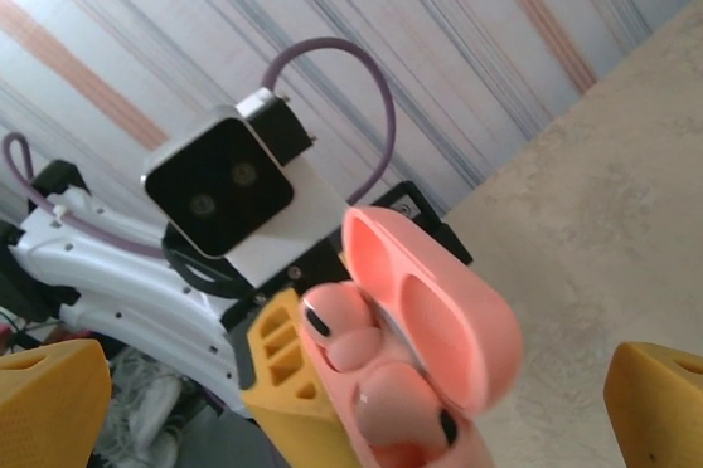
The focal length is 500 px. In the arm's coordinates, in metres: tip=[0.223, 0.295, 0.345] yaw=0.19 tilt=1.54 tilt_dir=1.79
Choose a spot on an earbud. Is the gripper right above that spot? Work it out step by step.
Earbud: pixel (398, 409)
Going straight down, the gripper lands at: (363, 370)
Error right in the image ≈ 0.006 m
Error up in the image ≈ -0.008 m
Image right, in the arm's axes = (cos(yaw), sin(yaw)) = (cos(0.19), sin(0.19)) = (0.982, 0.189)
Image up, in the arm's axes = (-sin(yaw), cos(yaw)) = (-0.189, 0.982)
Move = error right · image right + error up · image up = 0.006 · (0.982, 0.189) + (-0.008) · (-0.189, 0.982) = (0.007, -0.007) m
Goal = tip + move = (0.223, 0.295) + (0.007, -0.007) = (0.230, 0.288) m
Distance to move = √(0.007² + (-0.007)²) = 0.010 m
Lined up (within 0.02 m)? 0.010 < 0.02, so yes
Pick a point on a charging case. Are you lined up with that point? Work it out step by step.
Charging case: pixel (449, 326)
Going straight down, the gripper lands at: (363, 370)
Error right in the image ≈ 0.020 m
Error up in the image ≈ -0.002 m
Image right, in the arm's axes = (cos(yaw), sin(yaw)) = (cos(0.19), sin(0.19)) = (0.982, 0.189)
Image up, in the arm's axes = (-sin(yaw), cos(yaw)) = (-0.189, 0.982)
Move = error right · image right + error up · image up = 0.020 · (0.982, 0.189) + (-0.002) · (-0.189, 0.982) = (0.020, 0.002) m
Goal = tip + move = (0.223, 0.295) + (0.020, 0.002) = (0.243, 0.297) m
Distance to move = √(0.020² + 0.002²) = 0.02010 m
Lined up (within 0.02 m)? 0.02010 ≥ 0.02, so no
